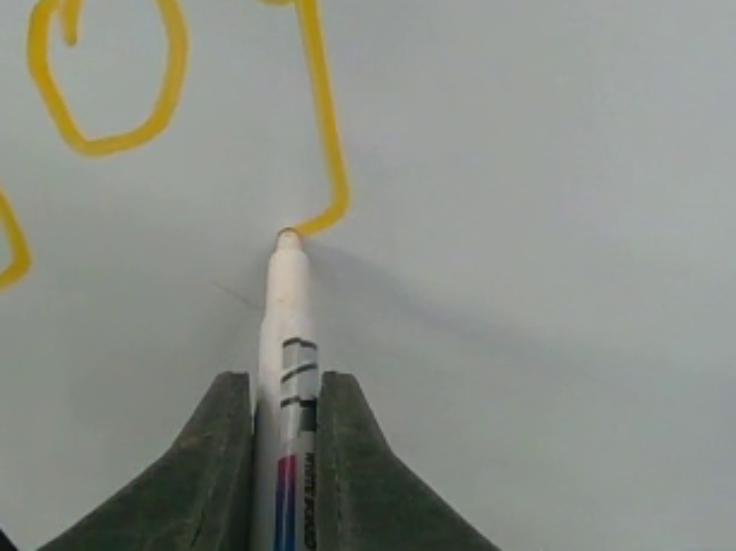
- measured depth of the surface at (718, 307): 0.205 m
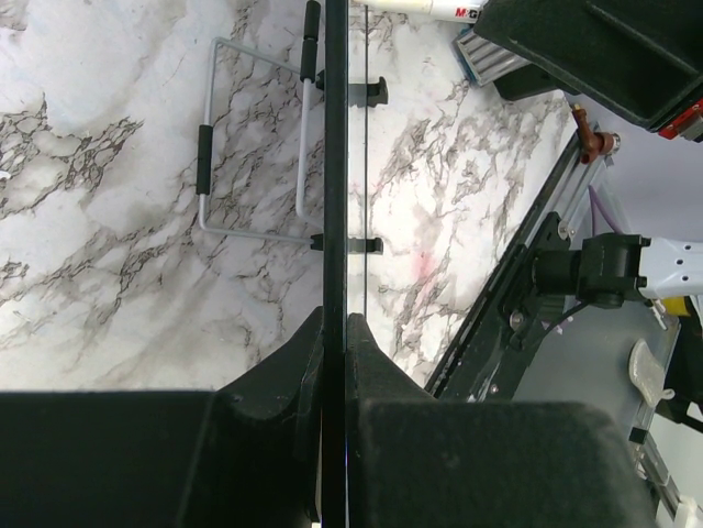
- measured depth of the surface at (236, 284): 0.351 m
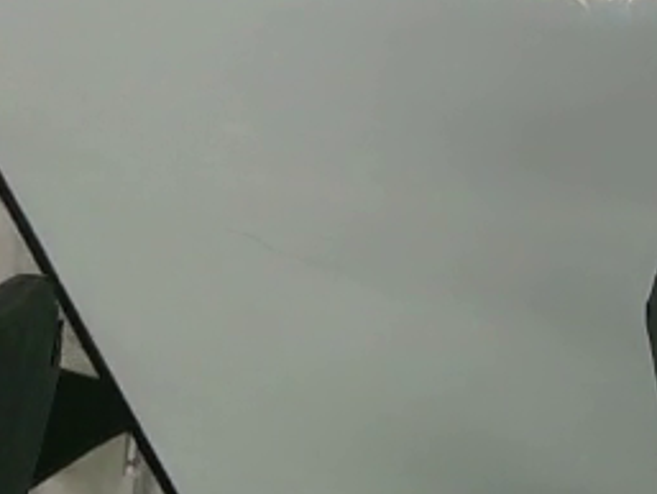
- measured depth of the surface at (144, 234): 0.356 m
